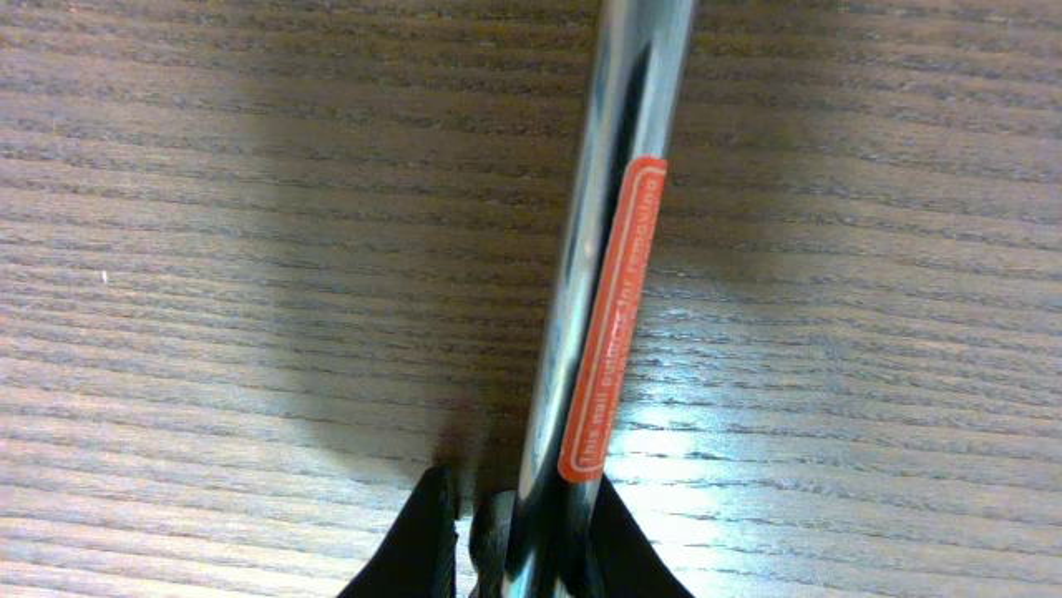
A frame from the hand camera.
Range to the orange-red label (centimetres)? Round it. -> about 6 cm
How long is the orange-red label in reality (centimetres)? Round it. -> about 4 cm
